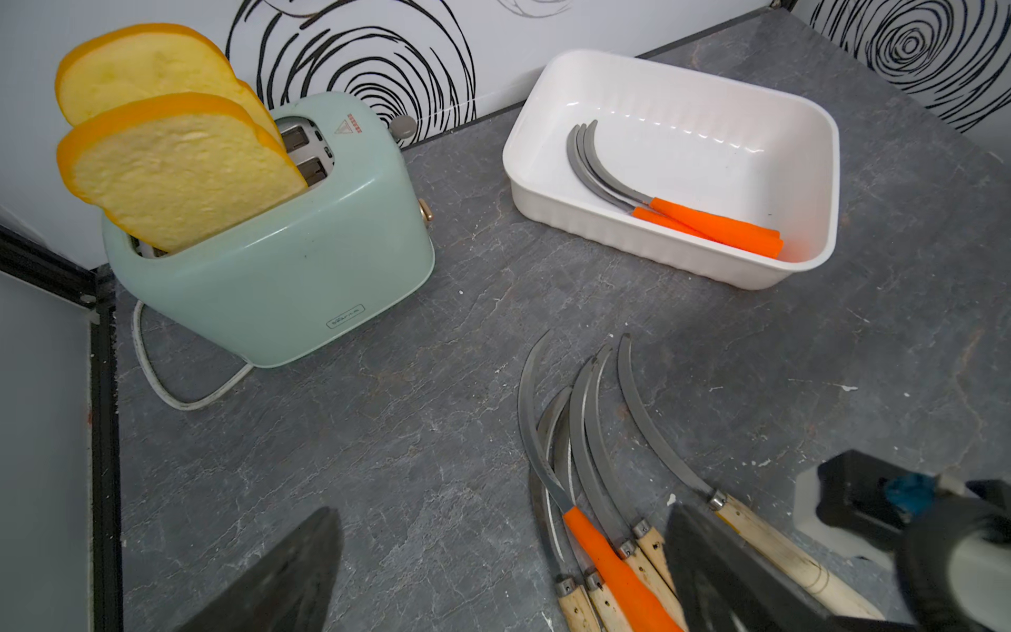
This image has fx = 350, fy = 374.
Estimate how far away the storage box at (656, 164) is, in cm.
36.9
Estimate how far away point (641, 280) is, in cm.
41.7
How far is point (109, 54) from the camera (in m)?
0.213
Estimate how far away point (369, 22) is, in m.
0.419
